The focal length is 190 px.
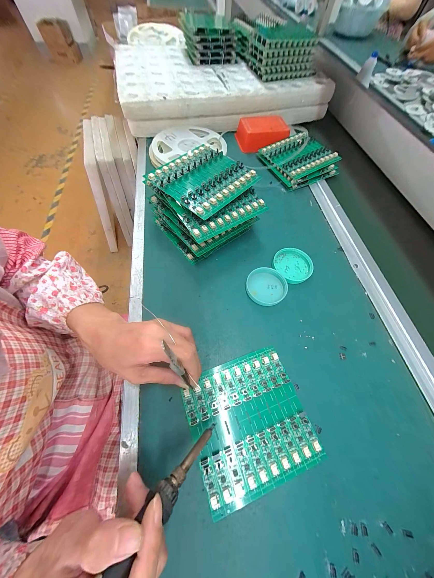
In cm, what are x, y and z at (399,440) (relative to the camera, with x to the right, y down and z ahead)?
(22.2, 18.5, 22.8)

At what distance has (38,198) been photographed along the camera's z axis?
1391 mm

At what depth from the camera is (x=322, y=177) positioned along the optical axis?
0.436 m

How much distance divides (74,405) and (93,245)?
1264 millimetres

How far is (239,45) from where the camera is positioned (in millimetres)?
543

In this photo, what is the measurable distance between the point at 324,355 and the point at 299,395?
7.0cm

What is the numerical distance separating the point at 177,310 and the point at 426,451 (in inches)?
14.00

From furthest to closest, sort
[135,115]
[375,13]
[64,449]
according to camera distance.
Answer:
[375,13], [135,115], [64,449]

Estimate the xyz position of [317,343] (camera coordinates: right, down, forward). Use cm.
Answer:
(14.8, 8.1, 27.6)

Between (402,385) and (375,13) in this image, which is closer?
(402,385)

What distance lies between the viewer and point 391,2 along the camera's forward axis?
100.9 cm

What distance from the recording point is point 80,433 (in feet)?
0.958

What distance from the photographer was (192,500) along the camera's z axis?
19.8 cm

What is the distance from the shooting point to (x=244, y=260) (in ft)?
1.095

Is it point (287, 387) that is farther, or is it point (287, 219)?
point (287, 219)

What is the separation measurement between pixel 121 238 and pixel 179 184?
1212 mm

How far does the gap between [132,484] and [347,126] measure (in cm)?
81.4

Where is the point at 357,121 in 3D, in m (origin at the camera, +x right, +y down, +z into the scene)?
(0.360, -0.429, 0.481)

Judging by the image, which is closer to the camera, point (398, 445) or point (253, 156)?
point (398, 445)

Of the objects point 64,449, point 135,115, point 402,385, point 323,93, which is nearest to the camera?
point 402,385

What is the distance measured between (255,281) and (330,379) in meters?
0.173

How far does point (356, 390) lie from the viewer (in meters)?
0.250

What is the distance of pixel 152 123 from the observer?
18.45 inches
